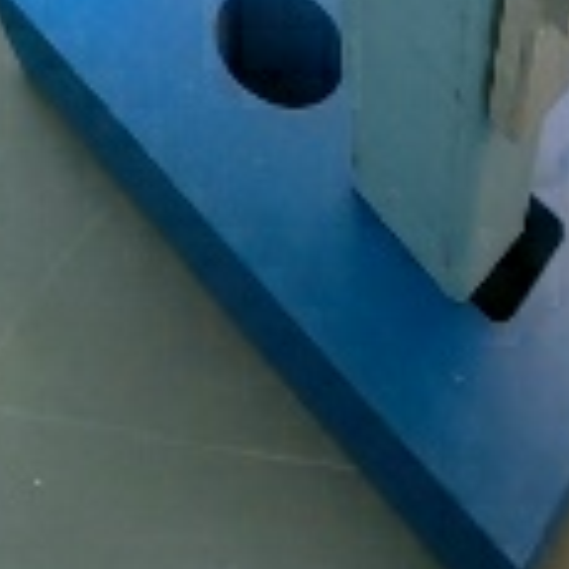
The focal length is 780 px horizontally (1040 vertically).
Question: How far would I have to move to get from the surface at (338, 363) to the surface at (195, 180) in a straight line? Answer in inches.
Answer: approx. 2.3in

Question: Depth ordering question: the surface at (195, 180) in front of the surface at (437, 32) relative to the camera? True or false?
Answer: false

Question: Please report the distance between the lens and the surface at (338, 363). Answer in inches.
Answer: approx. 7.3in

